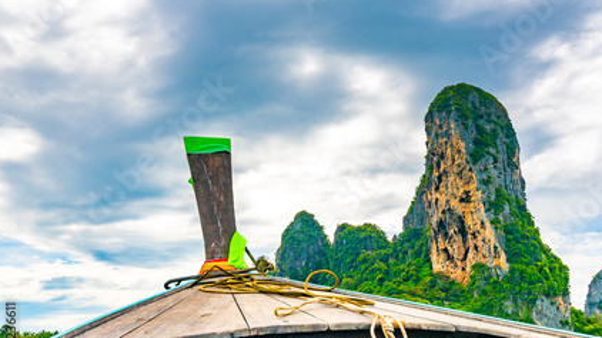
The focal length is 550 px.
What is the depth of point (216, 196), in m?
3.037
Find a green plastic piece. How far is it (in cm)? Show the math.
Location: (206, 144)
Opposite edges: (183, 140), (231, 146)
Apparent span = √((231 − 183)² + (146 − 140)²) = 48 px
True span ≈ 26.6 cm
Distance = focal length × true span ÷ apparent span = 550 × 26.6 ÷ 48 = 304.8 cm
